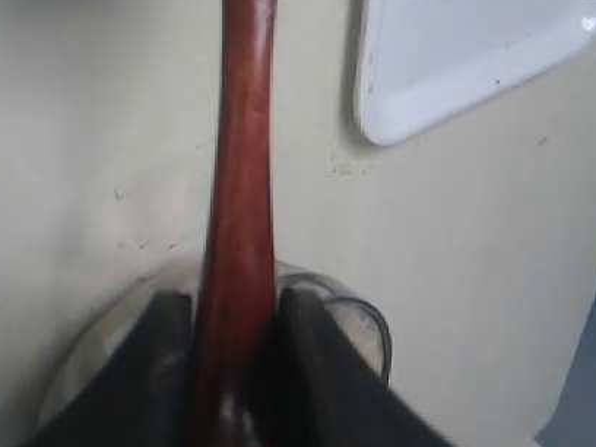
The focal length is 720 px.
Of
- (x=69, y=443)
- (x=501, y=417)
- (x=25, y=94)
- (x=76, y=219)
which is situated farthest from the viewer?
(x=501, y=417)

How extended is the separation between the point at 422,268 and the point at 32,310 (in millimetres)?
244

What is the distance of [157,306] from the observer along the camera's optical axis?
108mm

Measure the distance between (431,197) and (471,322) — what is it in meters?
0.160

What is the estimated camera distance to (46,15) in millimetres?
181

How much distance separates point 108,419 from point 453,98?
28.3 cm

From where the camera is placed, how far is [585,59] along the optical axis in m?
0.431

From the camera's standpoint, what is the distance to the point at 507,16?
0.341m

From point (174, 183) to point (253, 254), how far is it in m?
0.147

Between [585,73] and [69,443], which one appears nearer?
[69,443]

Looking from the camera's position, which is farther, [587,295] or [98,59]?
[587,295]

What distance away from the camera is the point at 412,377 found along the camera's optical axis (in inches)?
19.32

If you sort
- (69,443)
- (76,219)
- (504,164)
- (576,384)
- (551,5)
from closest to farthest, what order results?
(69,443), (76,219), (551,5), (504,164), (576,384)

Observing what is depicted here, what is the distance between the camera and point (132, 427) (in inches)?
3.06

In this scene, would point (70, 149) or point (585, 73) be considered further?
point (585, 73)

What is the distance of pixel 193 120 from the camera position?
23.7 centimetres

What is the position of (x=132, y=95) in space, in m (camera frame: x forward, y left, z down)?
(0.213, 0.050, -0.039)

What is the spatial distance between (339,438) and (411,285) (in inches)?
13.68

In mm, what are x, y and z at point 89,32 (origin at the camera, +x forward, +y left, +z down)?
(192, 58, -53)

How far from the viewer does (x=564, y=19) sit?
380 millimetres

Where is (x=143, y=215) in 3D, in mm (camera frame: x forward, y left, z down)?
(243, 53, -3)

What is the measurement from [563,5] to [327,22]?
0.173 meters

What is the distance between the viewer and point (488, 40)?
1.115 ft
